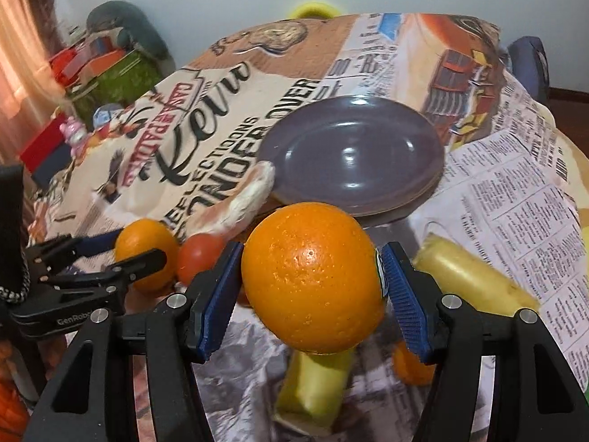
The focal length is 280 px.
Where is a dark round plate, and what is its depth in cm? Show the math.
Position in the image: (365, 156)
Endpoints: (258, 156), (443, 156)
Span in pixels = 443 - 258 = 185 px
Real span ~ 19.1 cm
Depth = focal length * real span / span in pixels = 280 * 19.1 / 185 = 28.9 cm
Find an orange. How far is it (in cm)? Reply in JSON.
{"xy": [310, 278], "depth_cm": 9.0}
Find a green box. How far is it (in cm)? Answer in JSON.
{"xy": [134, 75], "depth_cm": 127.1}
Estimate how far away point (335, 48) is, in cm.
50.1
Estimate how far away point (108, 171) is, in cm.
34.1
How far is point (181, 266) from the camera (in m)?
0.19
